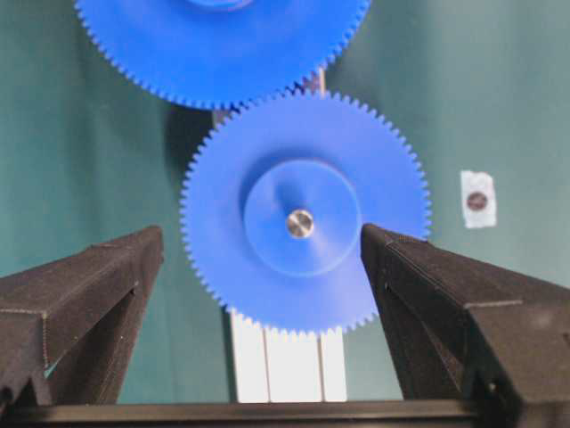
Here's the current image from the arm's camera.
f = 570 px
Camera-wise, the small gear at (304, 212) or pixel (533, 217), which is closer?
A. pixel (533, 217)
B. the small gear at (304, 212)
B
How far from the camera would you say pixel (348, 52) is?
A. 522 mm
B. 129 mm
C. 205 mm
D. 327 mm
D
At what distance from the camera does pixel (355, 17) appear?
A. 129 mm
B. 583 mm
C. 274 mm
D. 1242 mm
C
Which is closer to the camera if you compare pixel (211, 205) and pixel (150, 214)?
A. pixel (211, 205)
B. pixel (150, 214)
A
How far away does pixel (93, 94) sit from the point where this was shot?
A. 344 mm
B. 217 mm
A
